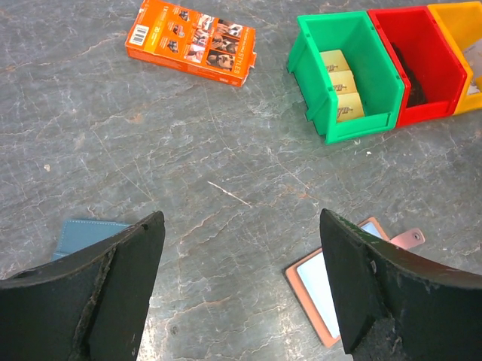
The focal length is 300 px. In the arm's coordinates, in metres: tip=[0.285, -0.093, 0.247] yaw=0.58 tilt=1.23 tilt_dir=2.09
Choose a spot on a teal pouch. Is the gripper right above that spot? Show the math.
Teal pouch: pixel (86, 232)
Where the gripper would land: (210, 263)
Error right in the picture ≈ -0.145 m
Error up in the picture ≈ 0.030 m
Picture right, in the arm's axes = (cos(yaw), sin(yaw)) = (cos(0.58), sin(0.58)) = (0.836, 0.548)
Picture up, in the arm's axes = (-sin(yaw), cos(yaw)) = (-0.548, 0.836)
Move = error right × picture right + error up × picture up = -0.145 × (0.836, 0.548) + 0.030 × (-0.548, 0.836) = (-0.138, -0.054) m
Target = tip + move = (0.285, -0.093) + (-0.138, -0.054) = (0.147, -0.147) m
Distance to move = √((-0.138)² + (-0.054)²) = 0.148 m
Lined up (within 0.02 m)? 0.148 ≥ 0.02, so no
